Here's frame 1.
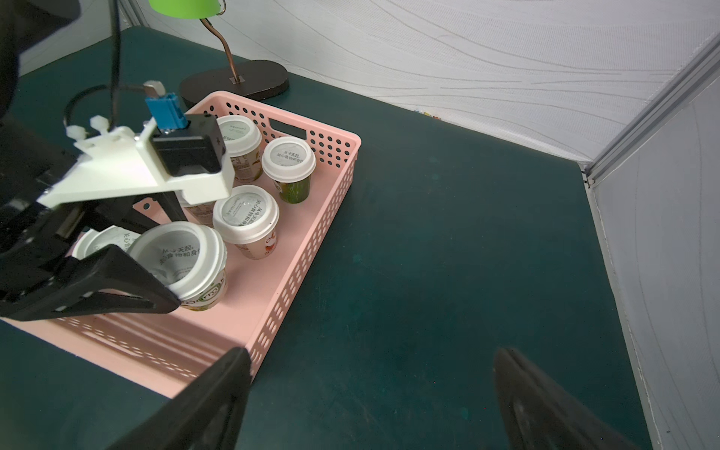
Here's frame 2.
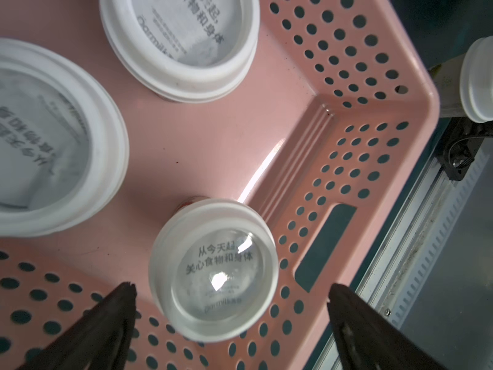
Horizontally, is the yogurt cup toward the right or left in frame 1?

left

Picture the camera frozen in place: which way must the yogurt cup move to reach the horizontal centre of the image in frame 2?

right

